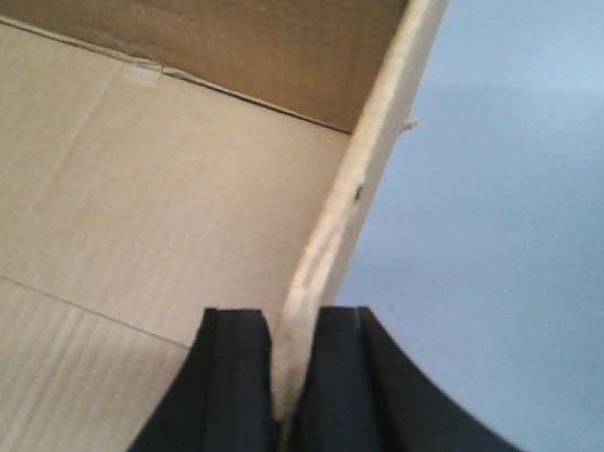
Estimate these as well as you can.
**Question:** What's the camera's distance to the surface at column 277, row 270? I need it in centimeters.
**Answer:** approximately 28 cm

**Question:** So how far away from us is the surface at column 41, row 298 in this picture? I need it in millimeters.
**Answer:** approximately 284 mm

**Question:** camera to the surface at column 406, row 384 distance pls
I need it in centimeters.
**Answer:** approximately 9 cm

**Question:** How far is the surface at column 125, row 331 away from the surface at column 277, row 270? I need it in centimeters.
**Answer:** approximately 8 cm

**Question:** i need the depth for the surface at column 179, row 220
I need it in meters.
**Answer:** approximately 0.30 m

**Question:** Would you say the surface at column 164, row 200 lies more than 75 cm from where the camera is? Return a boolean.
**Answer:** false

